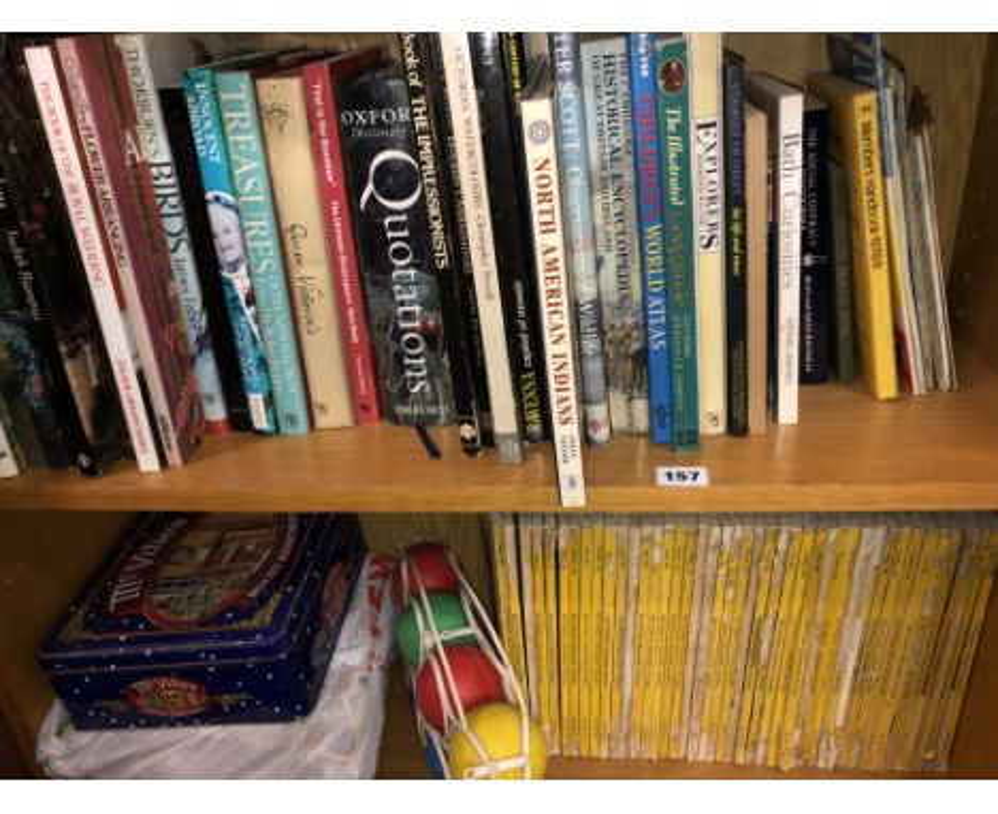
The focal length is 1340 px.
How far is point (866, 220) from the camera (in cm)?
92.1
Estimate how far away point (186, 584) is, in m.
1.13
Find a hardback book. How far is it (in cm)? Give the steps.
Position in the image: (553, 284)
Edges: (536, 67), (574, 506)
Span in the image = sqrt((574 - 536)^2 + (506 - 67)^2) = 441 px
Real span: about 27.7 cm
Depth = focal length * real span / span in the image = 1340 * 27.7 / 441 = 84.2 cm
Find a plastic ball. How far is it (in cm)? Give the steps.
Position in the image: (497, 742)
Edges: (451, 742), (546, 742)
Span in the image = 546 - 451 = 95 px
Real span: about 7.6 cm
Depth = focal length * real span / span in the image = 1340 * 7.6 / 95 = 107.2 cm
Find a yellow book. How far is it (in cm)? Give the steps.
Position in the image: (864, 222)
Edges: (847, 82), (886, 397)
Span in the image = sqrt((886 - 847)^2 + (397 - 82)^2) = 317 px
Real span: about 22.0 cm
Depth = focal length * real span / span in the image = 1340 * 22.0 / 317 = 93.0 cm
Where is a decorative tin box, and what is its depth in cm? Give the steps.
Position in the image: (205, 621)
Edges: (52, 680), (363, 552)
Span in the image = sqrt((363 - 52)^2 + (680 - 552)^2) = 336 px
Real span: about 27.8 cm
Depth = focal length * real span / span in the image = 1340 * 27.8 / 336 = 110.9 cm
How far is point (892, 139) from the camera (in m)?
0.91
